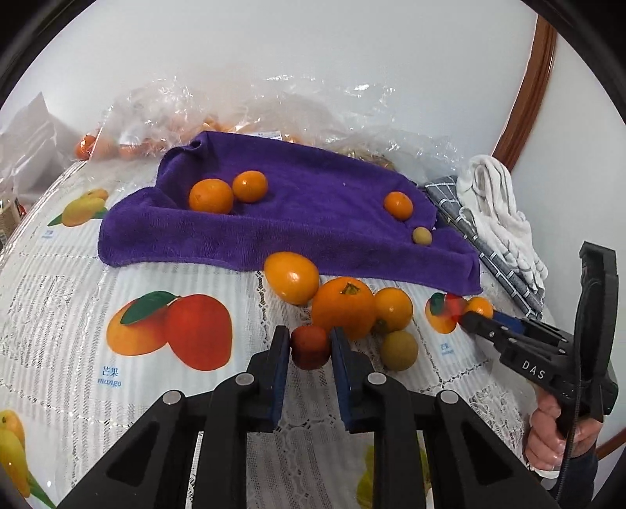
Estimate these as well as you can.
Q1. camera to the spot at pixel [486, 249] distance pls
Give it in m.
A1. 0.308 m.

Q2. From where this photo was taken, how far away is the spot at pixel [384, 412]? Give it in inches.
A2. 2.4 in.

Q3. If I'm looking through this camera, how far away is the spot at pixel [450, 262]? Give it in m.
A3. 0.217 m.

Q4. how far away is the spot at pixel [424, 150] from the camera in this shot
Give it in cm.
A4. 34.5 cm.

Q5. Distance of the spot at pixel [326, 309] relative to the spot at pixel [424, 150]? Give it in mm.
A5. 365 mm.

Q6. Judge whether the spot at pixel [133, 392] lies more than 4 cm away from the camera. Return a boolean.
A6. True

